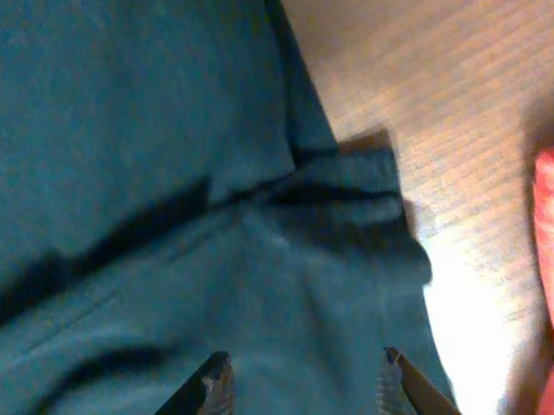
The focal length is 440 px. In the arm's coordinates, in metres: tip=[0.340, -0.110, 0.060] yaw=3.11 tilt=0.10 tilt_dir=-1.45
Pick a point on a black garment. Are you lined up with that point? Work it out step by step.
Black garment: at (136, 224)
Going straight down, the gripper lands at: (307, 254)
Offset right in the picture ≈ -0.063 m
Offset up in the picture ≈ 0.012 m
Picture right, in the arm's axes = (cos(yaw), sin(yaw)) = (cos(3.11), sin(3.11)) = (-1.000, 0.032)
Picture up, in the arm's axes = (-sin(yaw), cos(yaw)) = (-0.032, -1.000)
Move = offset right × picture right + offset up × picture up = -0.063 × (-1.000, 0.032) + 0.012 × (-0.032, -1.000) = (0.063, -0.014) m
Target = tip + move = (0.340, -0.110) + (0.063, -0.014) = (0.403, -0.124) m
Distance to move = √(0.063² + (-0.014)²) = 0.065 m
Lined up (within 0.02 m)? 0.065 ≥ 0.02, so no
